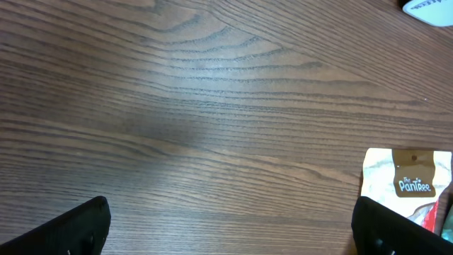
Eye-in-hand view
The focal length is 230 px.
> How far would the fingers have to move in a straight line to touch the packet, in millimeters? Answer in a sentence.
Distance is 342 millimetres.
